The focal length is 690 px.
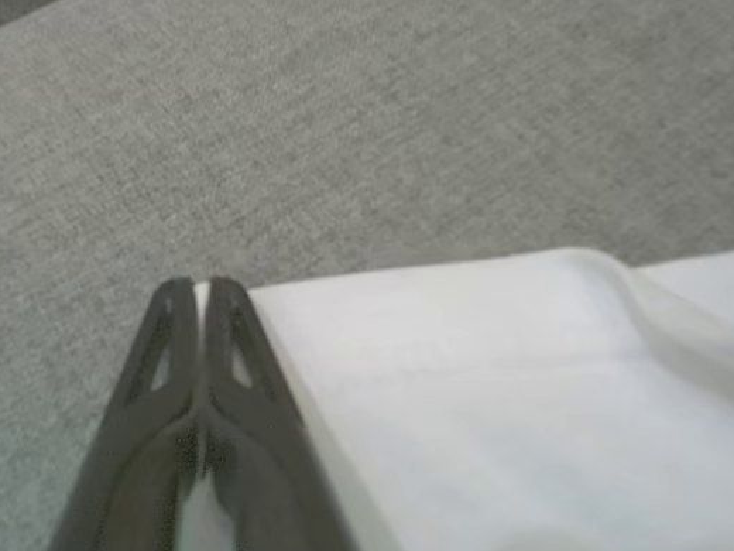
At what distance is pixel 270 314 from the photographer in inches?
4.04

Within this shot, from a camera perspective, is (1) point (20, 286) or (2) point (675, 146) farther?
(2) point (675, 146)

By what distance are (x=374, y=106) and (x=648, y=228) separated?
1.79 inches

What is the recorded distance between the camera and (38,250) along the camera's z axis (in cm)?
10.2

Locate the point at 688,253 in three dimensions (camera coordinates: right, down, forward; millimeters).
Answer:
(47, -4, 116)

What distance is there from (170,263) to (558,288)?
57 millimetres

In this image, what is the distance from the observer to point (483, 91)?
0.12m

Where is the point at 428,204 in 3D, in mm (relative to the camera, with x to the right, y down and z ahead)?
(9, -11, 113)

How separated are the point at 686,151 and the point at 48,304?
0.10 meters

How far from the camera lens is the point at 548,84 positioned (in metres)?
0.12

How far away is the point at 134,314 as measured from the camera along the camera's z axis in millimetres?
99

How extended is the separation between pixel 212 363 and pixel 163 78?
56 millimetres

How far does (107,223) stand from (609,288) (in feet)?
0.25

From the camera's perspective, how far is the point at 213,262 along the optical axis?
0.10 metres

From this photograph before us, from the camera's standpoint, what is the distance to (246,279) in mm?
104

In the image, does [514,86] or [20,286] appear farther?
[514,86]

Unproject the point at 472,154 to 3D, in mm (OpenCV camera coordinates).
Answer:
(16, -20, 117)

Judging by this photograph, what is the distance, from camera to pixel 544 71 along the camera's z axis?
12.5cm

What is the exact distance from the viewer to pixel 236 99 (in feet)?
0.38

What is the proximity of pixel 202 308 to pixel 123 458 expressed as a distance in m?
0.03
